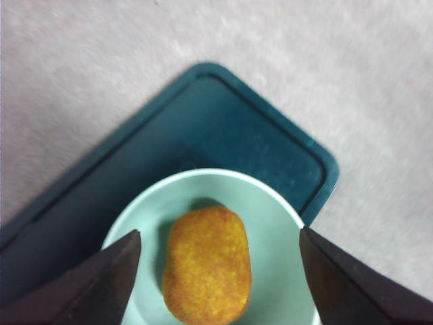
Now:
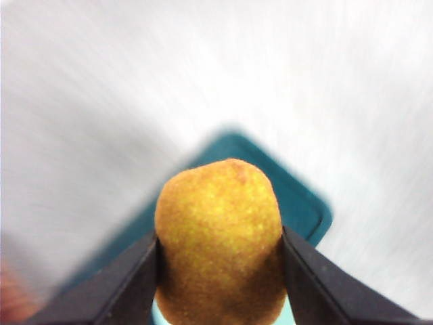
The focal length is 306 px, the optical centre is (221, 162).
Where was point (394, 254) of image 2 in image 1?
[411, 215]
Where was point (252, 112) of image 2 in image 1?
[234, 39]
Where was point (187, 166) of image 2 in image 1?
[148, 105]
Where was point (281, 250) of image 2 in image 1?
on the gripper
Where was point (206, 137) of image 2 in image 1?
[172, 68]
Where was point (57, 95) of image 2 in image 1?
out of view
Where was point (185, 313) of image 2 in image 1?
moved
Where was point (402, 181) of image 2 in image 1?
[415, 128]
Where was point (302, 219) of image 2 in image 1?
[301, 173]
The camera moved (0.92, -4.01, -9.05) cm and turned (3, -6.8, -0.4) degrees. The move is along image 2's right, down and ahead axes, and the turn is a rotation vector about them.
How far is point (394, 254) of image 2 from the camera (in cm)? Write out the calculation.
Match in image 1: (411, 215)
Lens distortion: small
With the camera's turn undone = (411, 215) rotated by (-3, 6.8, 0.4) degrees = (468, 239)
Shift in x = 468 - 394 = 74 px
Pixels from centre = 468 - 221 = 247 px
Depth = (focal length × move right - pixels from centre × move ahead) / shift = (306 × 0.92 - 247 × (-9.05)) / 74 = (281.52 - (-2235.35)) / 74 = 2516.87 / 74 = 34.0 cm
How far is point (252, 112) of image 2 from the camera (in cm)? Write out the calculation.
Match in image 1: (234, 39)
Lens distortion: small
With the camera's turn undone = (234, 39) rotated by (-3, 6.8, 0.4) degrees = (271, 56)
Shift in y = 56 - 112 = -56 px
Pixels from centre = 56 - 162 = -106 px
Depth = (focal length × move down - pixels from centre × move ahead) / shift = (306 × (-4.01) - (-106) × (-9.05)) / (-56) = (-1227.06 - 959.3) / (-56) = -2186.36 / (-56) = 39.0 cm
